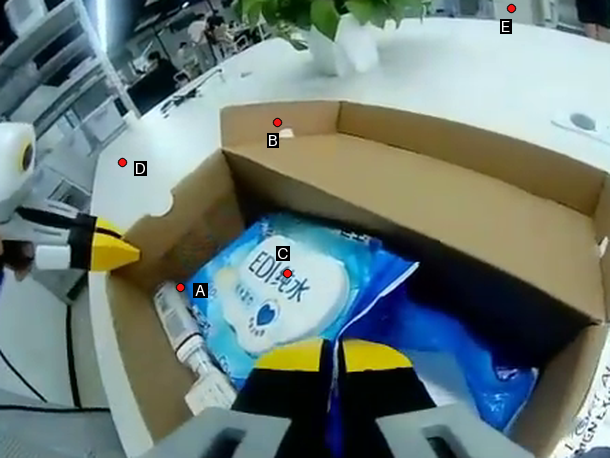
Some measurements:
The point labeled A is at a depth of 26 centimeters.
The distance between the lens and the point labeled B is 28 centimeters.
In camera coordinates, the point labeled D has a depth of 78 centimeters.
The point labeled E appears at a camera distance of 151 centimeters.
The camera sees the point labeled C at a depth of 16 centimeters.
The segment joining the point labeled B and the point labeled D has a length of 76 centimeters.
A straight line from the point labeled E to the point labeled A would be 310 centimeters long.
